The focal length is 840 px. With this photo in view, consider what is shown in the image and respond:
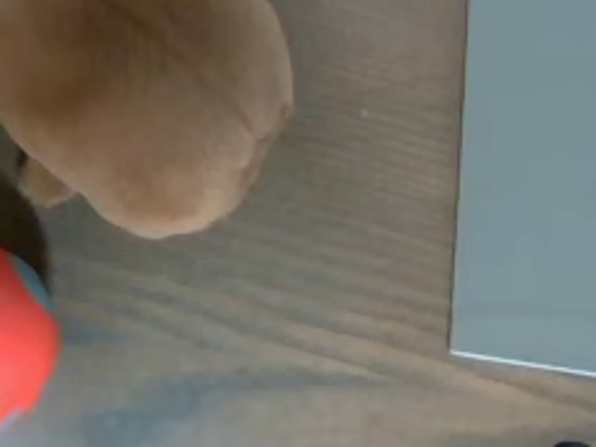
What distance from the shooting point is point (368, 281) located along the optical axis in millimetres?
329

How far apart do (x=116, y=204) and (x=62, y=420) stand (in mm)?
90

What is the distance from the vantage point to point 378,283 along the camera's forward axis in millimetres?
331

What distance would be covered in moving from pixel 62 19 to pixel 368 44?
5.89 inches

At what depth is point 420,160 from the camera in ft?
1.119

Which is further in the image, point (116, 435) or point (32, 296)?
point (116, 435)

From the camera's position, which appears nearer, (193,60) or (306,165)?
(193,60)

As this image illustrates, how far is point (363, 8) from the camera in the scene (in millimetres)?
337

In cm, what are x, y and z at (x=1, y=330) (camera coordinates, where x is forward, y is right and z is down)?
(22.4, -8.3, 3.0)

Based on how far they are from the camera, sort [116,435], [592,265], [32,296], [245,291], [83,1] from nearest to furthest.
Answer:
[83,1], [32,296], [592,265], [116,435], [245,291]

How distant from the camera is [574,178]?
28.1cm

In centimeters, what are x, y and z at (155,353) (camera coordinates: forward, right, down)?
(29.7, -5.1, 4.6)

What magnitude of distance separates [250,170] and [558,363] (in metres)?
0.112

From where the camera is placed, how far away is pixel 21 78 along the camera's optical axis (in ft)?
0.728

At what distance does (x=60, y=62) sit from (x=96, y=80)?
11 mm

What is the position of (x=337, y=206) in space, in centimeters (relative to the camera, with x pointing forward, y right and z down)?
(32.7, 1.4, -0.7)

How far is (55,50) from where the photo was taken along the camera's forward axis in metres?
0.218

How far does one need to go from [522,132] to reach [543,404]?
11.2 centimetres

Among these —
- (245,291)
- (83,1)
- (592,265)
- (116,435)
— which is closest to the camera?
(83,1)

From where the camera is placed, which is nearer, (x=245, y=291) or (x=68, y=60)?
(x=68, y=60)

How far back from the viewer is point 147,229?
248 millimetres

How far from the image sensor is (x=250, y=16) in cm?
24.6

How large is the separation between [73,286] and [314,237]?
9.3 cm
